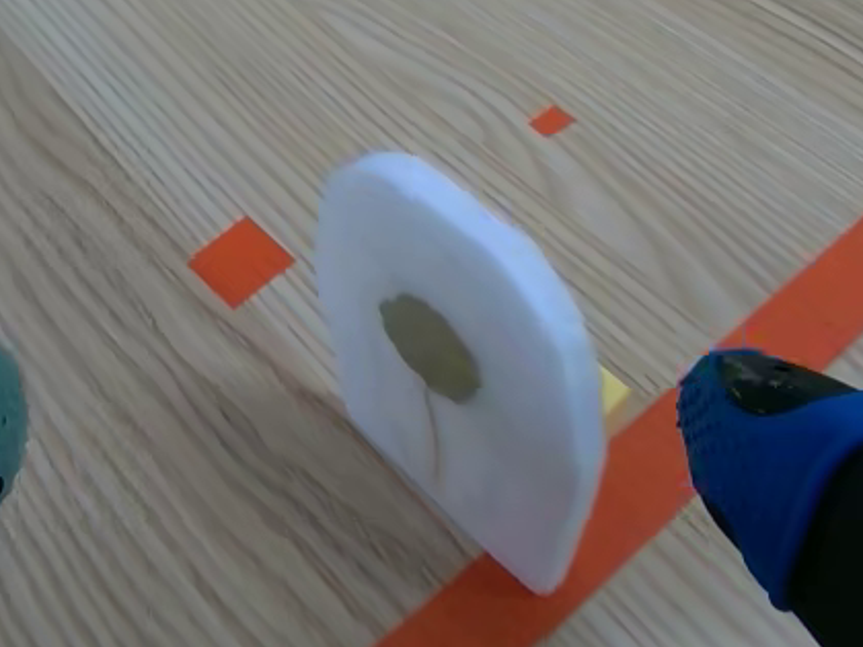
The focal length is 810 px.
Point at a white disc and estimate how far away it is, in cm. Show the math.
Location: (506, 459)
Endpoints: (321, 211), (595, 485)
Size in the image = sqrt((595 - 321)^2 + (485 - 211)^2) = 387 px
Physical size: about 5.6 cm
Distance = focal length * physical size / size in the image = 810 * 5.6 / 387 = 11.7 cm
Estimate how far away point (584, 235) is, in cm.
19.5
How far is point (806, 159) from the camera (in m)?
0.20
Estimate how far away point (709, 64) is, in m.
0.22
